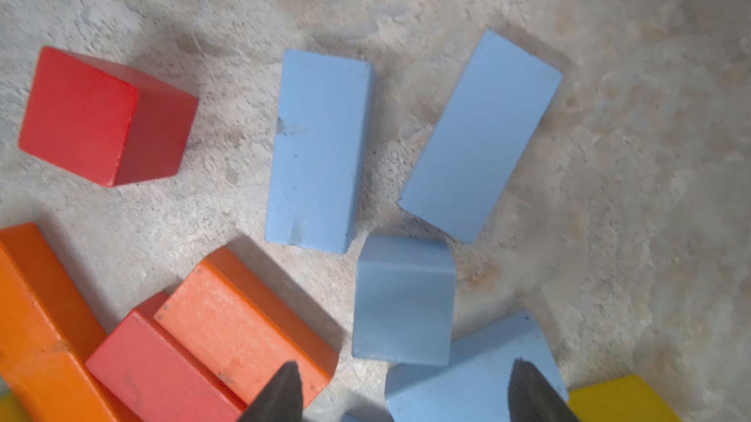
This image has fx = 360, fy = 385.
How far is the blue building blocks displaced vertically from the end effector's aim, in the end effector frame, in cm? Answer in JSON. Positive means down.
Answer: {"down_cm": -3.9}
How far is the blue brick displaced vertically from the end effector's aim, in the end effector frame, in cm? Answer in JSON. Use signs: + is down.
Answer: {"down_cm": 3.6}
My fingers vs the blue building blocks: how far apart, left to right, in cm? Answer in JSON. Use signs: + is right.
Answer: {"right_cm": -3.0}
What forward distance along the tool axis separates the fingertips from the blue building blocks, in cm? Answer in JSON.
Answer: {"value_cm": 4.9}
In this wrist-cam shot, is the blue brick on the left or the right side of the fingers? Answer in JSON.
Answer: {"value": "right"}
